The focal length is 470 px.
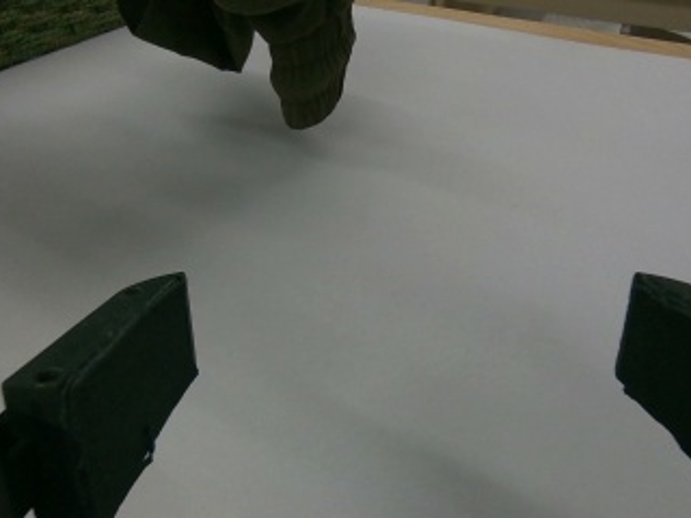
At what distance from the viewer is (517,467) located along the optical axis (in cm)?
12.9

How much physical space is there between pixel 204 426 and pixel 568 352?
4.74 inches

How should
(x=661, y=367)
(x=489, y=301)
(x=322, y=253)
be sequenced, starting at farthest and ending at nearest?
(x=322, y=253)
(x=489, y=301)
(x=661, y=367)

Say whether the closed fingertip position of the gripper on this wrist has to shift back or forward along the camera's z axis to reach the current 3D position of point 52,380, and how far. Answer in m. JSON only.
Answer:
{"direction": "back", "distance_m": 0.052}

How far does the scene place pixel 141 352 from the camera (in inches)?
2.90

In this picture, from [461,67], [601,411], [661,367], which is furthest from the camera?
[461,67]

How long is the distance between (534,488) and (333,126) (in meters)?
0.211

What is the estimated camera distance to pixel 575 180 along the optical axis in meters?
0.224

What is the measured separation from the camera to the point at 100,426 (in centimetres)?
6.4

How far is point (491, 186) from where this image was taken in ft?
0.733

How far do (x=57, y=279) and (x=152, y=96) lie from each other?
16.6 centimetres

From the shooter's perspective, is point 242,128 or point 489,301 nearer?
point 489,301

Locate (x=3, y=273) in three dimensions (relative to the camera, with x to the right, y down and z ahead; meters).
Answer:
(-0.142, 0.006, 0.198)

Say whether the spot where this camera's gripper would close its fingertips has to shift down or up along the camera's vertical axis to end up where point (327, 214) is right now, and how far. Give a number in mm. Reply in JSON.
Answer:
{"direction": "up", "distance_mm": 27}

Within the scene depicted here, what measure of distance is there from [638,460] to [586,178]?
14.2 centimetres

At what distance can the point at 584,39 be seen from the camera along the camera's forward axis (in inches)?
15.18

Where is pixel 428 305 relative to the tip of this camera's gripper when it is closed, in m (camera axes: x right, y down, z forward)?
(0.018, 0.011, 0.061)

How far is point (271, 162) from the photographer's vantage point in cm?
24.8

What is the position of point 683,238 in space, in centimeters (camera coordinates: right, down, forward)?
(14.3, -0.9, 19.2)

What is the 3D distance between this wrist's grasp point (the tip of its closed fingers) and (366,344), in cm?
5.6

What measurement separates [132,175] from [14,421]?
20.7 cm

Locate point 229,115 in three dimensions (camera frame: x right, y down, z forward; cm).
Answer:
(-7.0, -8.8, 28.8)

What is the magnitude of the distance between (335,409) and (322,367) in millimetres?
16

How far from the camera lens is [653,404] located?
0.084m

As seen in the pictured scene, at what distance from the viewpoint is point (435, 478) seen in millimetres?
129

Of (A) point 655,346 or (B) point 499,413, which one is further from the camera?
(B) point 499,413

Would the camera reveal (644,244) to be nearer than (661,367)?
No
